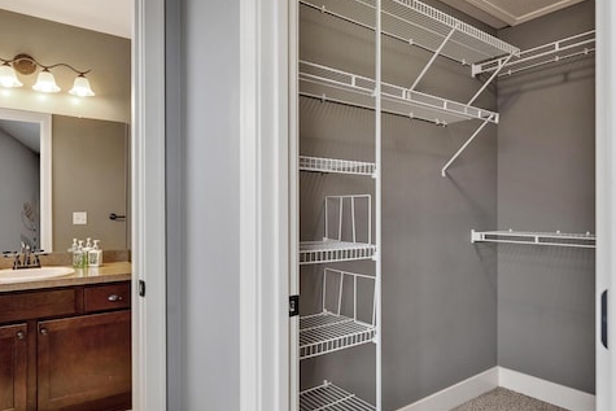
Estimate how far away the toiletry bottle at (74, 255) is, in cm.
299.7
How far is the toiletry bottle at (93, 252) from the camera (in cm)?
300.0
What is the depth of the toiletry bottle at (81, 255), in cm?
295.1
